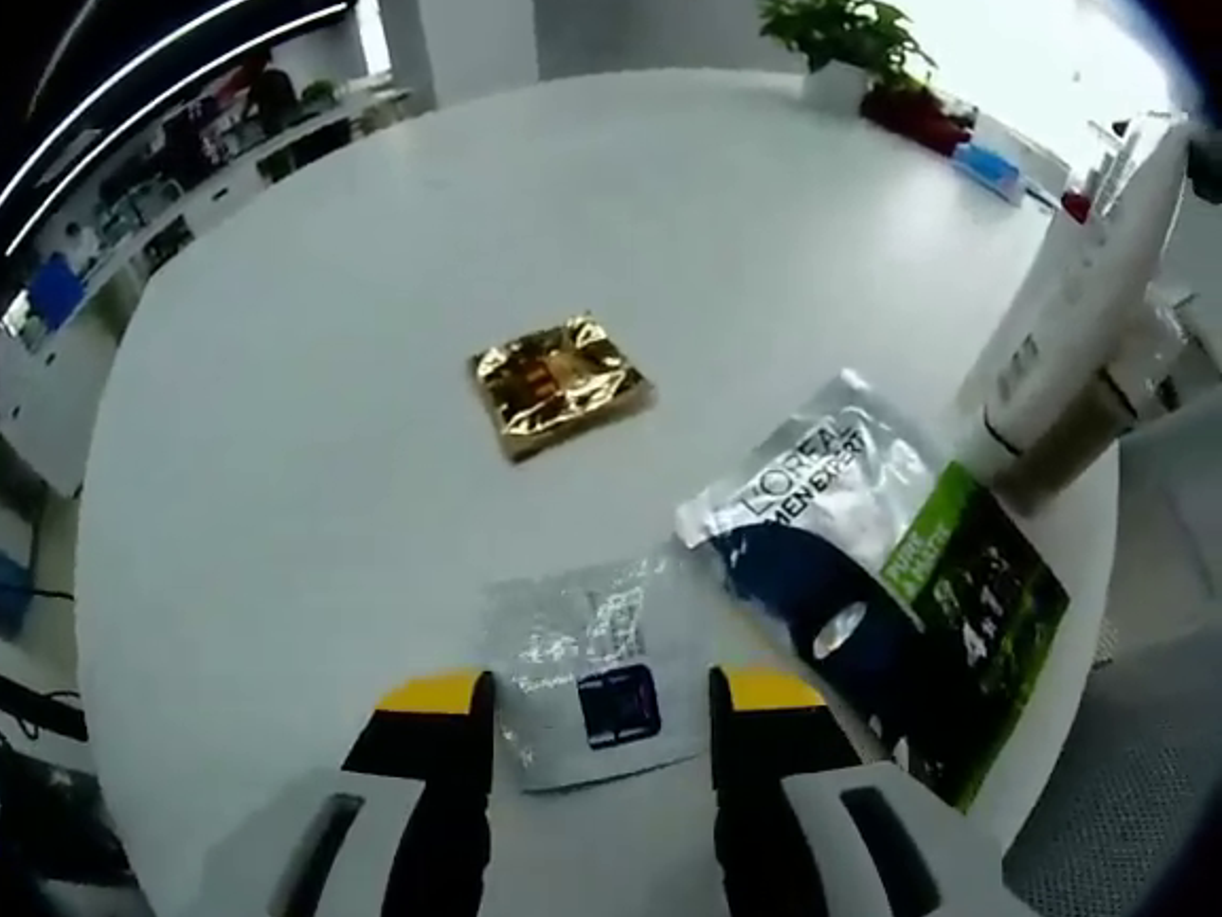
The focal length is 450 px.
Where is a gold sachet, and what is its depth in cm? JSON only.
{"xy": [555, 382], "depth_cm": 18.4}
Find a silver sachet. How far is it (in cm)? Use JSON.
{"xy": [583, 668], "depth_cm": 12.4}
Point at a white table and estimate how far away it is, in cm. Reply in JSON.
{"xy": [291, 450], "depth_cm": 17.9}
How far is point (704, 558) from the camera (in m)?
0.138
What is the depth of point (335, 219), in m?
0.339
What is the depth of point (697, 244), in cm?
23.8
